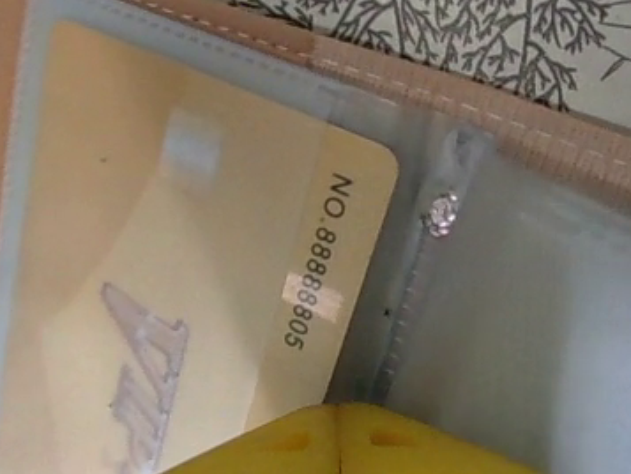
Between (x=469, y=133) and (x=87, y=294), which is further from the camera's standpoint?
(x=87, y=294)

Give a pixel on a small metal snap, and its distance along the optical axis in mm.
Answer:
[440,213], 84 mm

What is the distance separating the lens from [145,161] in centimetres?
9.8

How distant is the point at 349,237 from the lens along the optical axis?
8.6 cm

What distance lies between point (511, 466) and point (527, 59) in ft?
0.147

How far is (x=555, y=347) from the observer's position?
0.082m

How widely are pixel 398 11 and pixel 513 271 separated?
3.4cm

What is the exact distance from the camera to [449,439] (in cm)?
8.1

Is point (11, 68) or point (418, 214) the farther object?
point (11, 68)

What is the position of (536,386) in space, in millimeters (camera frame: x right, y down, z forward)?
(27, 18, 84)

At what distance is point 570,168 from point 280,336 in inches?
1.70

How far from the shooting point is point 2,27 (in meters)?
0.109

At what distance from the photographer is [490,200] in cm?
8.1

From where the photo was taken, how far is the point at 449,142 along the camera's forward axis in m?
0.082

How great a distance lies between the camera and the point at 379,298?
90 mm

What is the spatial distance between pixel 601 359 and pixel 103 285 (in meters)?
0.071

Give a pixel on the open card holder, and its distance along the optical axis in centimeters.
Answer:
(4, 218), 11.5 centimeters

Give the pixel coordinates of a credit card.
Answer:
(184,283)

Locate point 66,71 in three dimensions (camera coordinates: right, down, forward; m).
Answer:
(-0.037, -0.025, 0.101)
